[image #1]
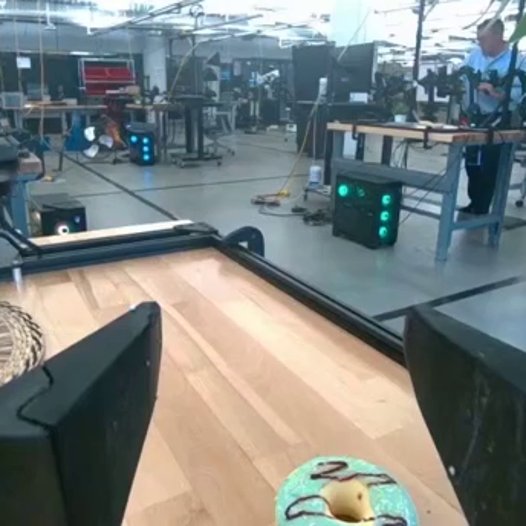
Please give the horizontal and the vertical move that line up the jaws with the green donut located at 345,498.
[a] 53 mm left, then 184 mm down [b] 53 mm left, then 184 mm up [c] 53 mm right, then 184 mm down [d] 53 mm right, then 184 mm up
[c]
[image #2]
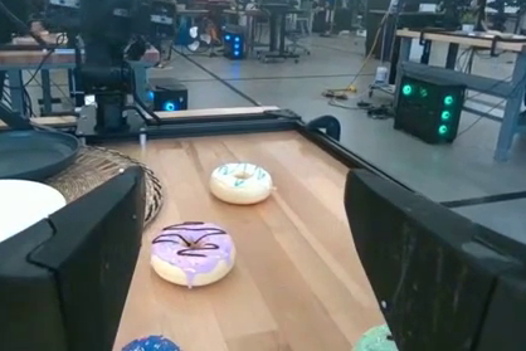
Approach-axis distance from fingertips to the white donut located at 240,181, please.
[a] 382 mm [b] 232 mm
[a]
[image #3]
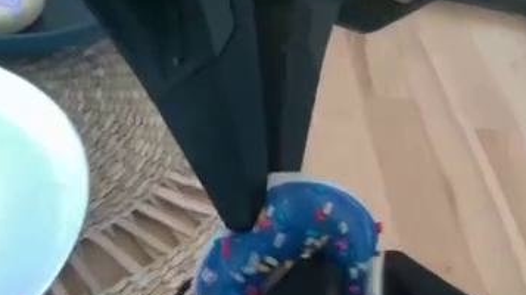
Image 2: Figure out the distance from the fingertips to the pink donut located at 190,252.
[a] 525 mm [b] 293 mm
[b]
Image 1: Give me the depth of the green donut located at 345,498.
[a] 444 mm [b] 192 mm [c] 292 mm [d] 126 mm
[c]
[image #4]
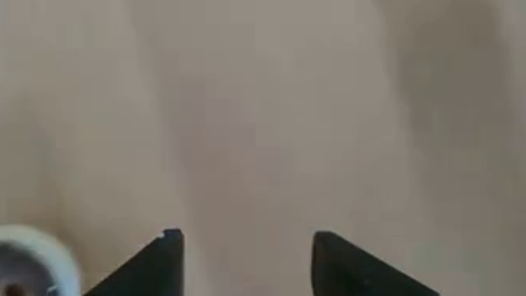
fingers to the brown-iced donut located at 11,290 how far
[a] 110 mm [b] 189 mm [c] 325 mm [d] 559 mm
[a]
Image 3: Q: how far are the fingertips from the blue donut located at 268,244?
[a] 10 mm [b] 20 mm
[b]
